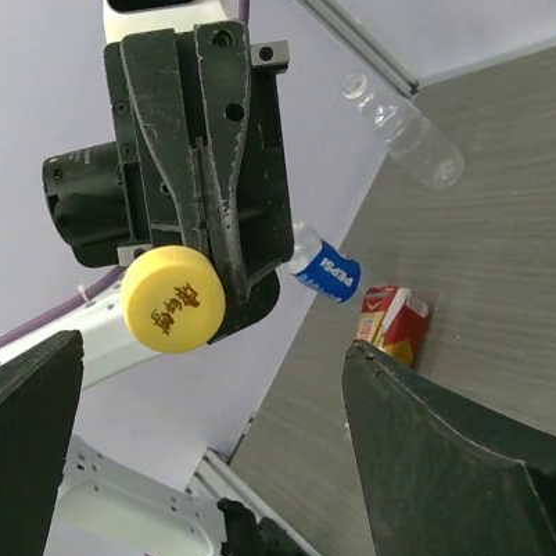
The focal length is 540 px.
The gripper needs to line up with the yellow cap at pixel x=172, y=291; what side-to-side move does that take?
Looks like 1 centimeter left.
